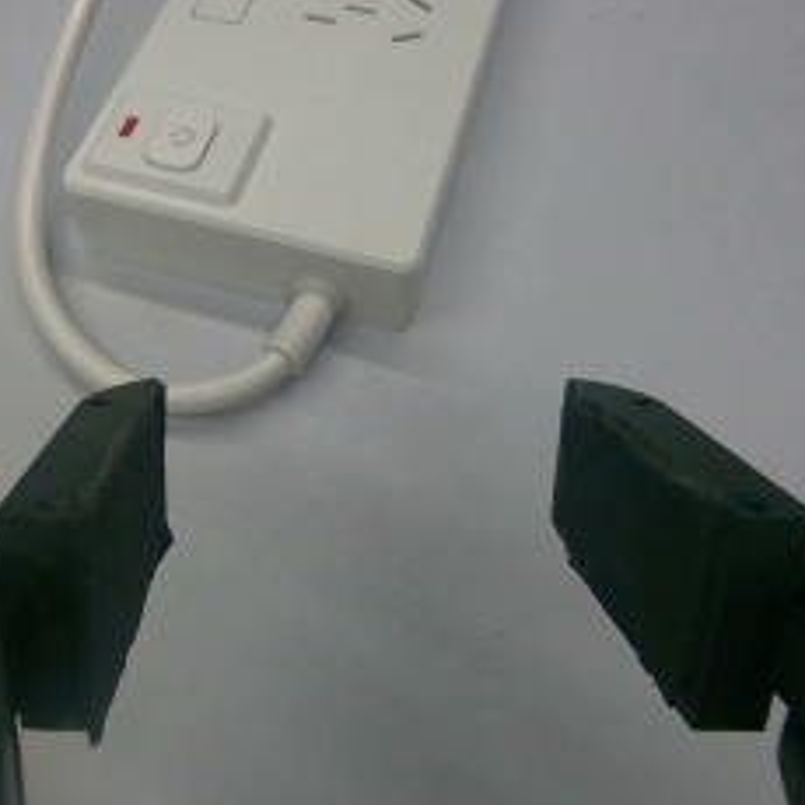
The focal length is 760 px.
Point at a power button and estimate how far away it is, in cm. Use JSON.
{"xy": [183, 134], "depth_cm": 17.6}
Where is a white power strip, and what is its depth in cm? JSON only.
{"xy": [260, 169], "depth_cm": 17.4}
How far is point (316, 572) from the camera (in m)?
0.157
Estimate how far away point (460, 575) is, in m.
0.156
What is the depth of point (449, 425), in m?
0.171
